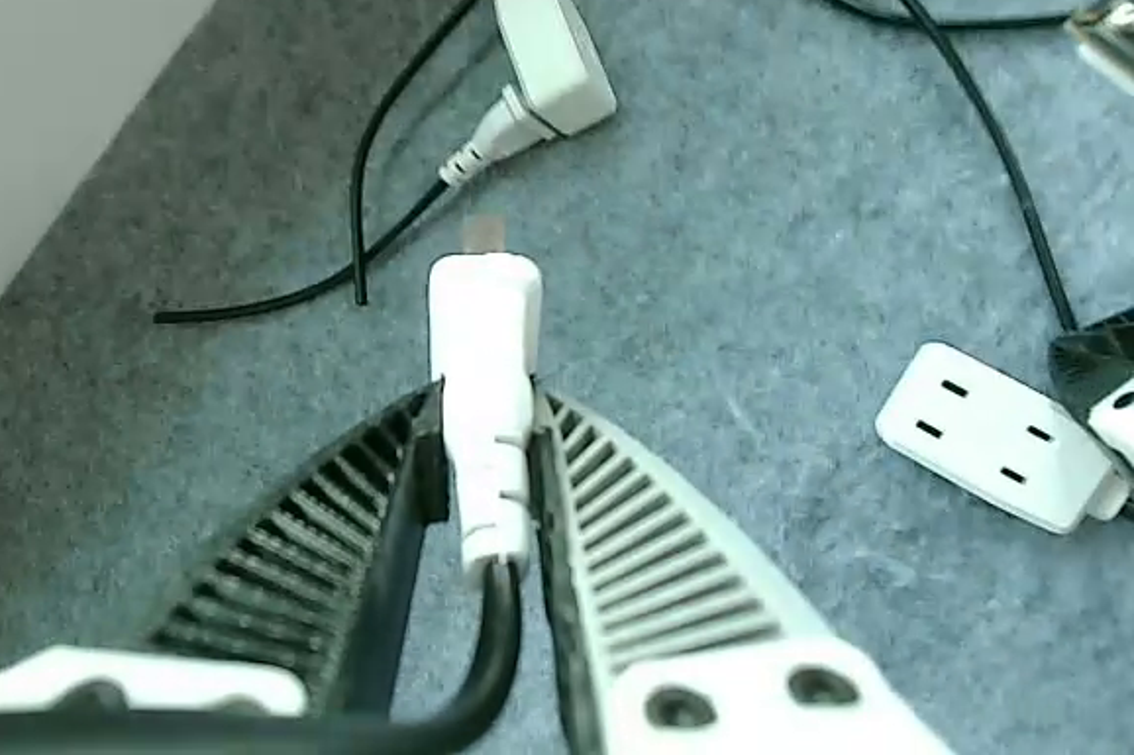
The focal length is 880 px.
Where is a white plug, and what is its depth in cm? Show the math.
Location: (481, 328)
Endpoints: (485, 253), (485, 557)
Size in pixels = 557 - 253 = 304 px
Physical size ≈ 4.3 cm
Depth = focal length · physical size / size in pixels = 880 · 4.3 / 304 = 12.4 cm
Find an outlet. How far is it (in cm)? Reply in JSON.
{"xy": [1005, 438], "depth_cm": 21.9}
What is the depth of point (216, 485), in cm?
31.9
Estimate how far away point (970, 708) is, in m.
0.230
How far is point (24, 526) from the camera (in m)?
0.346
